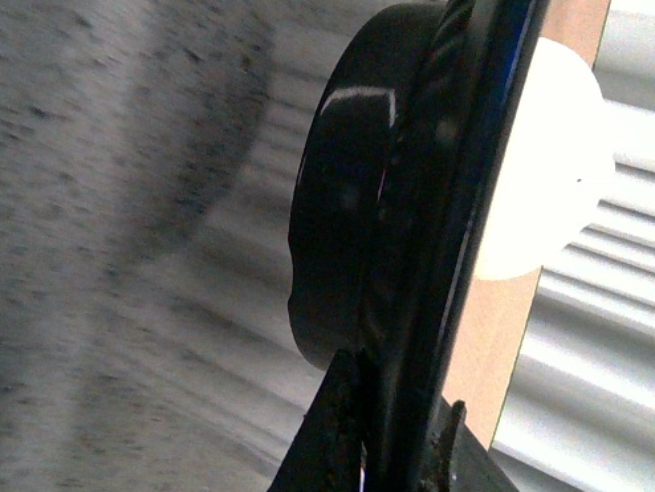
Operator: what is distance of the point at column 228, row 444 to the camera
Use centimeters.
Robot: 24
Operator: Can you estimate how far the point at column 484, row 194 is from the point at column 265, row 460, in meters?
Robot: 0.27
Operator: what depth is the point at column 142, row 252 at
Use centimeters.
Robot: 13
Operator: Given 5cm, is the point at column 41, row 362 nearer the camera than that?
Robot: no
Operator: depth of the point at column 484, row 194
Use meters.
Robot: 0.06
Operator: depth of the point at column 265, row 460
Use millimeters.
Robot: 298
